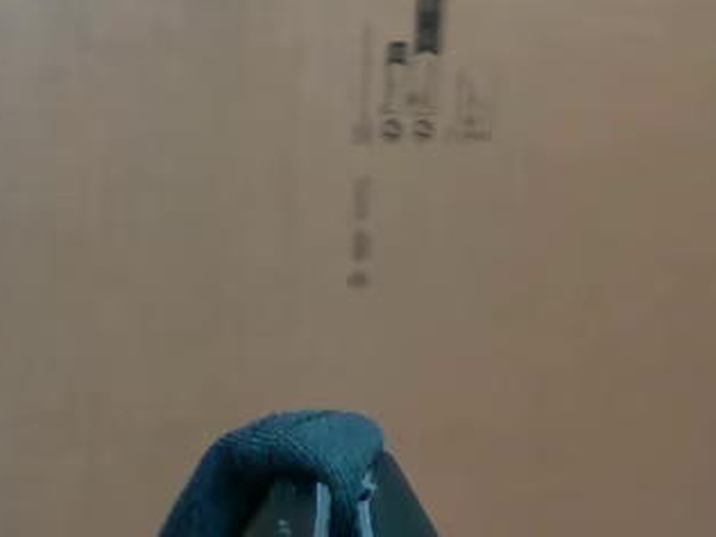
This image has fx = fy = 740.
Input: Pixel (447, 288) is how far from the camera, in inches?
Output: approx. 21.1 inches
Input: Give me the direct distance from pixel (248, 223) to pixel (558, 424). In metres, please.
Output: approx. 0.325 metres
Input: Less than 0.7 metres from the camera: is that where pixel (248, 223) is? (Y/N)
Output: Y
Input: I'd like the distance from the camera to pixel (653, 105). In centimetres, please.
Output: approx. 57.6 centimetres
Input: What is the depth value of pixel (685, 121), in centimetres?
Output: approx. 59.5 centimetres
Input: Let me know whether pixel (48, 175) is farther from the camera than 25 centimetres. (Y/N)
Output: Y
